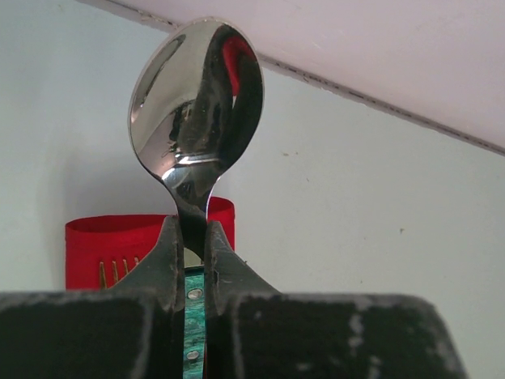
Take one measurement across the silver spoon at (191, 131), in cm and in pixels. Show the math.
Actual span ≈ 4.4 cm
Opposite edges: (130, 106), (243, 152)
Apparent span = sqrt((243 - 130)^2 + (152 - 106)^2) = 122 px
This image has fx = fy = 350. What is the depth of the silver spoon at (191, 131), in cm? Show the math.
Distance from the camera = focal length * actual span / apparent span = 350 * 4.4 / 122 = 12.6 cm
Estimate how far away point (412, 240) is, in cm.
27.5
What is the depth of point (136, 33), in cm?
21.8
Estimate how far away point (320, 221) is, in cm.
25.2
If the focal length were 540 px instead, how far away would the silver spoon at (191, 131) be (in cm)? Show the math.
Distance from the camera = focal length * actual span / apparent span = 540 * 4.4 / 122 = 19.5 cm
